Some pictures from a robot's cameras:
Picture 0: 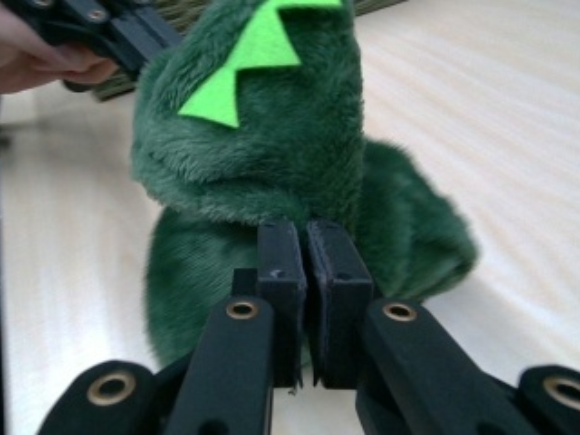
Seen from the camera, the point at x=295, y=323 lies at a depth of 2.9 in.
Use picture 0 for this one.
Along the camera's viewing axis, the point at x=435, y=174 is 9.9 in out.
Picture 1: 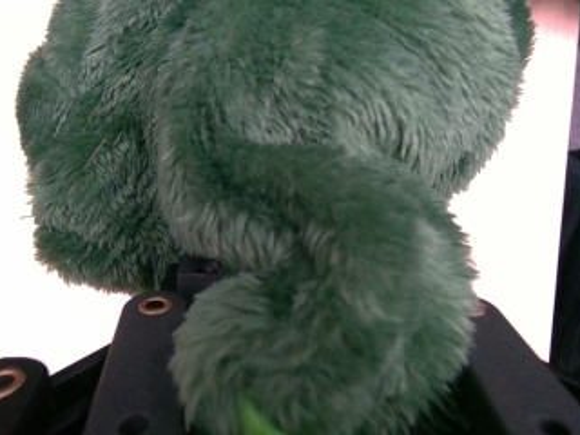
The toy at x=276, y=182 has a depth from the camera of 2.9 in.
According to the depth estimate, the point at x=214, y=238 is 3.2 in from the camera.
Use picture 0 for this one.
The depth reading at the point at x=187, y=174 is 3.9 in.
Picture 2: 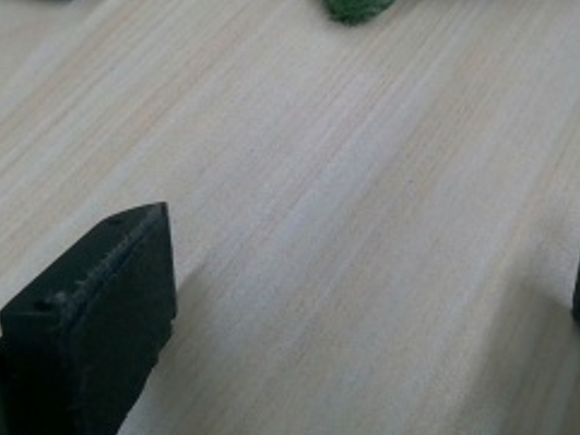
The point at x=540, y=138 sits 4.7 in from the camera.
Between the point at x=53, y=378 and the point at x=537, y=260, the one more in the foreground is the point at x=53, y=378.
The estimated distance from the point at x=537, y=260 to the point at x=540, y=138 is 1.2 in.
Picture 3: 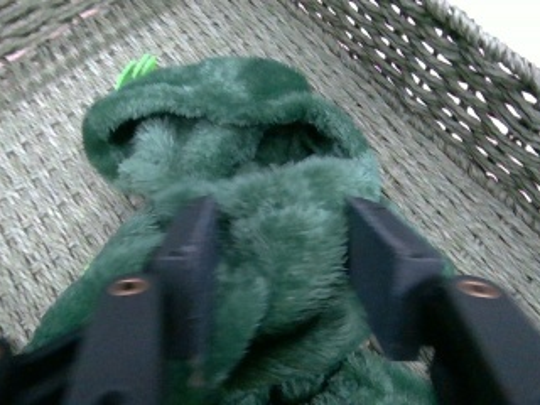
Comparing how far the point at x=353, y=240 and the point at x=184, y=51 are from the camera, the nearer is the point at x=353, y=240.
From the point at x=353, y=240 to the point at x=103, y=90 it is 7.8 in.
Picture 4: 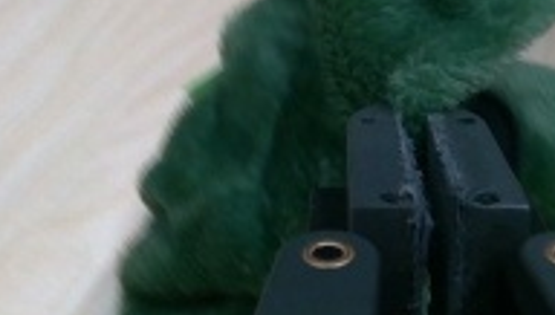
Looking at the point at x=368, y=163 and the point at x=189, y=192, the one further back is the point at x=189, y=192.
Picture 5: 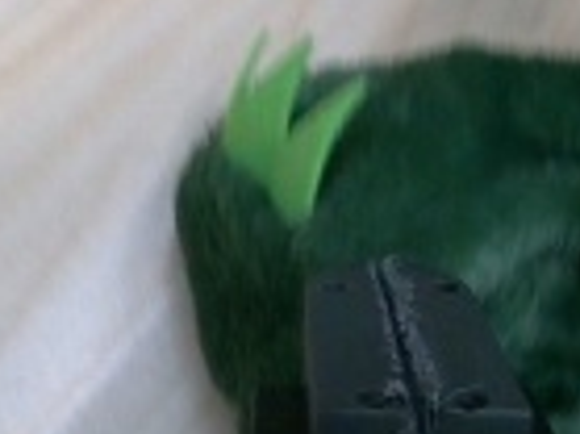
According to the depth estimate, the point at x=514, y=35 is 8.2 in from the camera.
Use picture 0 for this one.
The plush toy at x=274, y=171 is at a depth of 3.9 in.
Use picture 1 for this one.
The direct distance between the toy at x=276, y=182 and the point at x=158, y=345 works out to 1.4 in.
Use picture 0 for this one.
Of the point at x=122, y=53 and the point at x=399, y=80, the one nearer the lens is the point at x=122, y=53.
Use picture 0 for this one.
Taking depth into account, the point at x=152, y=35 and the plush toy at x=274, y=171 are 4.5 in apart.
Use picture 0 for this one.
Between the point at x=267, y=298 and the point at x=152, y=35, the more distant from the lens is the point at x=152, y=35.
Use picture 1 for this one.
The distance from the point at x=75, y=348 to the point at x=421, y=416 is 8.6 in.
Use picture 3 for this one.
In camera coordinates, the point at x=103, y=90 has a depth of 8.9 in.
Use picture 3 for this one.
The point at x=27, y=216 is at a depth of 7.9 in.
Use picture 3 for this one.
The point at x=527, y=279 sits 6.9 in from the camera.
